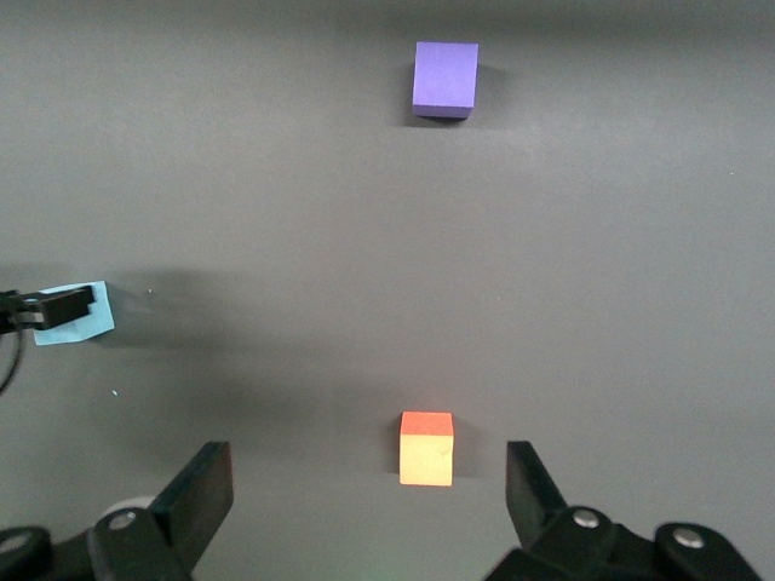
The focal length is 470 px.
How broad is the orange block at <428, 448>? Use mm.
=> 61 mm
Camera distance of the purple block at <443, 79>? Use mm.
=> 462 mm
Give me the depth of the orange block at <428, 448>. Use mm.
=> 528 mm
How far are the blue block at <99, 317> and the orange block at <428, 448> from each other? Use mm.
=> 430 mm
